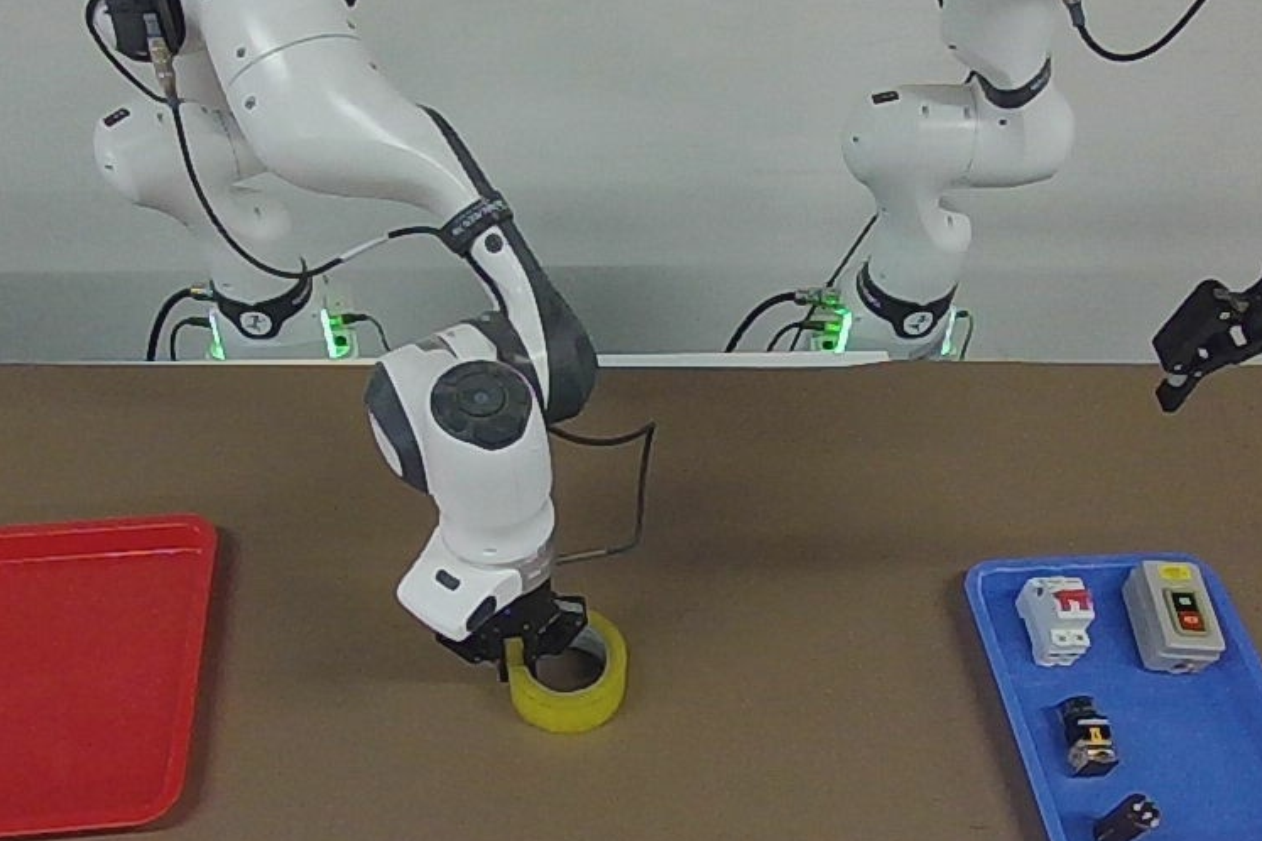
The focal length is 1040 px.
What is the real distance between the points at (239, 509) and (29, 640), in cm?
23.8
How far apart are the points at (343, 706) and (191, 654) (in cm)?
15.3
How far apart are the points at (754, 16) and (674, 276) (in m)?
0.49
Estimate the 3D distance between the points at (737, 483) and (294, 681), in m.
0.51
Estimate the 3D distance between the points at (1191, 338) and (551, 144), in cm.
124.9
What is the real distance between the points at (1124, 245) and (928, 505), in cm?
112.8
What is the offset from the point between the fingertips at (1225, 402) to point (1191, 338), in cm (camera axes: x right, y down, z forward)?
-6.6, -3.0, -7.3
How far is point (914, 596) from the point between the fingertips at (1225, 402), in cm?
37.1
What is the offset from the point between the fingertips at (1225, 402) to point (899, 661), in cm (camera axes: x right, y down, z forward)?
-15.0, 21.0, 27.7
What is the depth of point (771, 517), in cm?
111.6
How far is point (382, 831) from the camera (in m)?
0.90
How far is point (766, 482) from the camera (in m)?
1.15
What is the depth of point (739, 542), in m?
1.10
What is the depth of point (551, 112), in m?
1.65
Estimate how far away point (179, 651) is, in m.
0.98
